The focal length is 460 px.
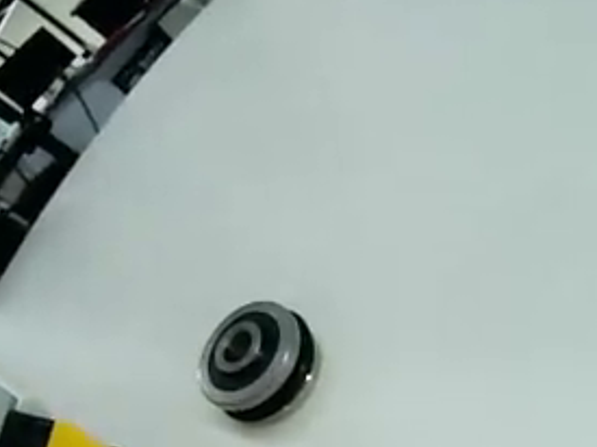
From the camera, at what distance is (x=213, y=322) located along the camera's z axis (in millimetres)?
202

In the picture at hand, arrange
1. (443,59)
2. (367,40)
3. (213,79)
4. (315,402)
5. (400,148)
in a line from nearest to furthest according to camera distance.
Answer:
(315,402), (400,148), (443,59), (367,40), (213,79)

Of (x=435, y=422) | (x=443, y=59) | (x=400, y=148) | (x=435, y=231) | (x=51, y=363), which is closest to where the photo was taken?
(x=435, y=422)

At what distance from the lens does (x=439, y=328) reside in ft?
0.455

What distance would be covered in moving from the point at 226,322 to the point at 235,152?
0.167m

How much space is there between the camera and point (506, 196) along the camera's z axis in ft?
0.520

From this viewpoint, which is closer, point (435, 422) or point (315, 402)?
point (435, 422)

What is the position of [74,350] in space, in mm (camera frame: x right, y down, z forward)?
(-144, 79, 263)

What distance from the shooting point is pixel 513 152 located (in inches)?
6.74

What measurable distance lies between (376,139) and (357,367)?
0.123 meters

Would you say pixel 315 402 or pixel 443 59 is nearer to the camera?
pixel 315 402

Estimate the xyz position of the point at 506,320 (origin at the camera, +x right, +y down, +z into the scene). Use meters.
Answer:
(0.064, 0.025, 0.128)

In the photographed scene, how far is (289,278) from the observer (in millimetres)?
194

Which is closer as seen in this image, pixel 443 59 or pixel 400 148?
pixel 400 148

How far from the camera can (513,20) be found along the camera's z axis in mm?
235

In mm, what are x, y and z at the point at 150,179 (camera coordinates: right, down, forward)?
(-123, -41, 379)

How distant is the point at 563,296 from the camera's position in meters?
0.122

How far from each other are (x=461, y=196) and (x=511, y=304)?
5.4 centimetres

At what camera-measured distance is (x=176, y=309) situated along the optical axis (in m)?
0.225

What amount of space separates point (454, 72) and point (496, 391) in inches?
6.84

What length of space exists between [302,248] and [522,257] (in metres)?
0.096

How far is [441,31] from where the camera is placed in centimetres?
26.9

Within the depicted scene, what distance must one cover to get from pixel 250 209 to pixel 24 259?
15.73 inches
